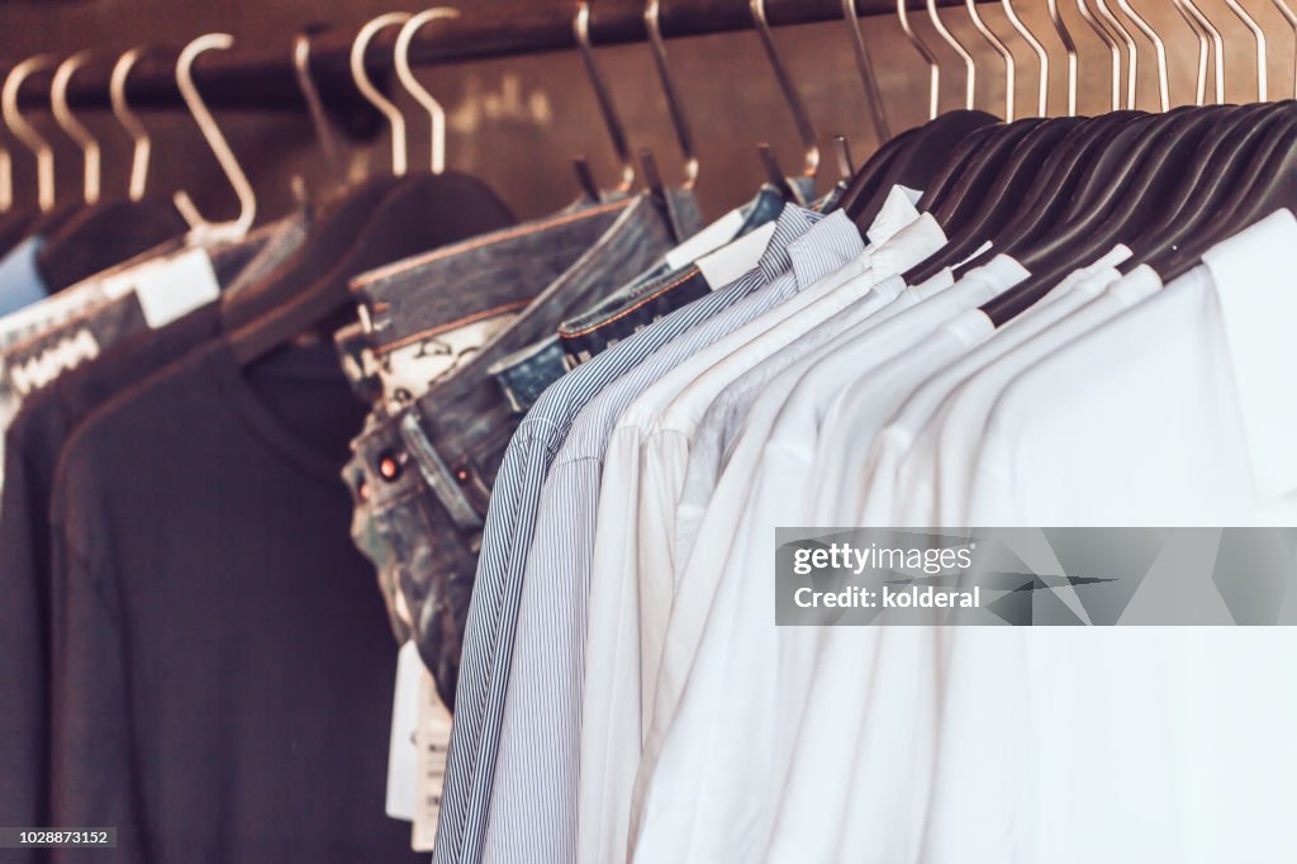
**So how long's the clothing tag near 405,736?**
0.12 m

